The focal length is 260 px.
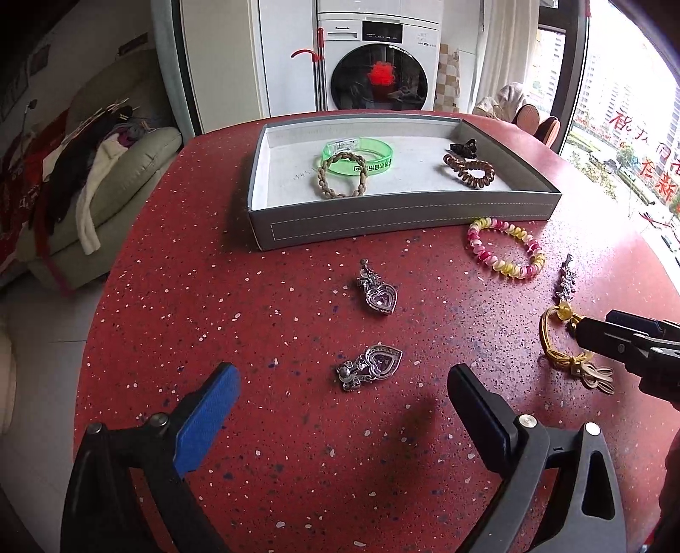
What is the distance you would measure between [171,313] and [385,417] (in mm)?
150

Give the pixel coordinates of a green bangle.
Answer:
(364, 151)

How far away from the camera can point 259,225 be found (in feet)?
0.525

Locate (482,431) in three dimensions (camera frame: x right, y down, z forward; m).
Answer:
(0.049, 0.049, 0.073)

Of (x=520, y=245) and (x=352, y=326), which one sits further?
(x=520, y=245)

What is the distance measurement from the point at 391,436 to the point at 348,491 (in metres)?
0.033

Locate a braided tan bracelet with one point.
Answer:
(340,179)

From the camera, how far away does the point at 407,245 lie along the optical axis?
0.182m

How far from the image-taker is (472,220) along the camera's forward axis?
7.58 inches

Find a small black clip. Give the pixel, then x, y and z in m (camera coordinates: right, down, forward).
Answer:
(463, 148), at (0.150, -0.179, 0.269)

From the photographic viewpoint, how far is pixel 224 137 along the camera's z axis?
0.361 meters

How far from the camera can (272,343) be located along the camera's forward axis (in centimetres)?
13.9

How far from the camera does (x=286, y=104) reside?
1.043 meters

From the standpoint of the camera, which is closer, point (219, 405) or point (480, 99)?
point (219, 405)

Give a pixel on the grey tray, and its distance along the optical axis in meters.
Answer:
(404, 219), 0.180 meters

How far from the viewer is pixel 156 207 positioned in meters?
0.239

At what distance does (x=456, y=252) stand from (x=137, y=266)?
0.268 meters

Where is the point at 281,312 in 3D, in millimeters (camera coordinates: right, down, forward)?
(-36, 13, 151)

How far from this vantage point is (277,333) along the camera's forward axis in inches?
5.62

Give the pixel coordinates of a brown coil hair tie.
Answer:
(469, 169)

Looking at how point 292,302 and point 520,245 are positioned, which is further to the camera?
point 520,245

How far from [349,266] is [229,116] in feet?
3.337
